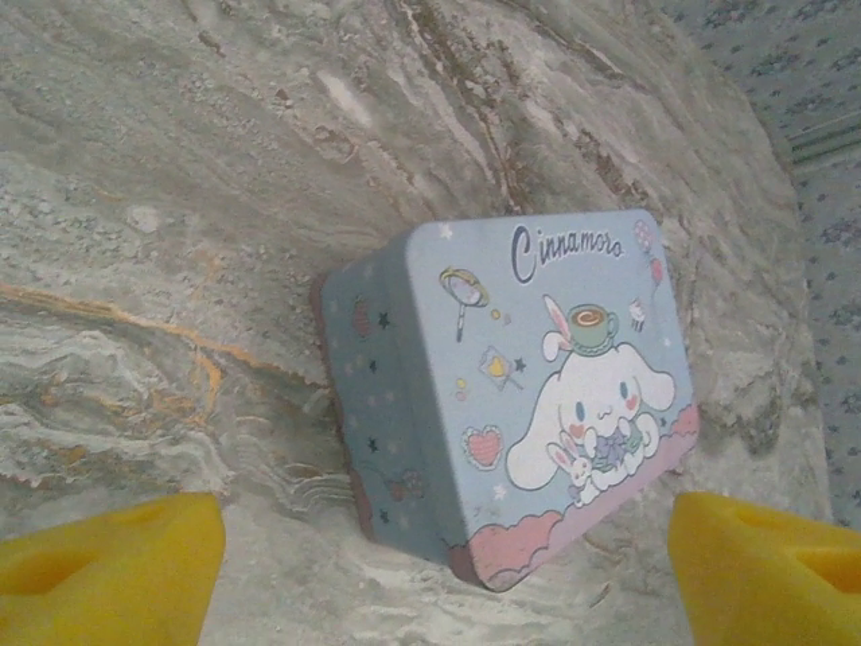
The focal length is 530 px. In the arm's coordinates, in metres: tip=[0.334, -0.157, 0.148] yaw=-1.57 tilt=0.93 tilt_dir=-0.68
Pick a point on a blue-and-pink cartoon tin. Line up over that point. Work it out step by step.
Blue-and-pink cartoon tin: at (509, 373)
Spot straight below the gripper: (212, 482)
Error right in the image ≈ 0.078 m
Error up in the image ≈ 0.039 m
Image right, in the arm's axes = (cos(yaw), sin(yaw)) = (cos(-1.57), sin(-1.57)) = (0.001, -1.000)
Image up, in the arm's axes = (-sin(yaw), cos(yaw)) = (1.000, 0.001)
Move = error right × image right + error up × image up = 0.078 × (0.001, -1.000) + 0.039 × (1.000, 0.001) = (0.039, -0.078) m
New position = tip + move = (0.334, -0.157) + (0.039, -0.078) = (0.373, -0.235) m
Length of the move = √(0.039² + (-0.078)²) = 0.087 m
Lined up already (within 0.02 m)? 0.087 ≥ 0.02, so no
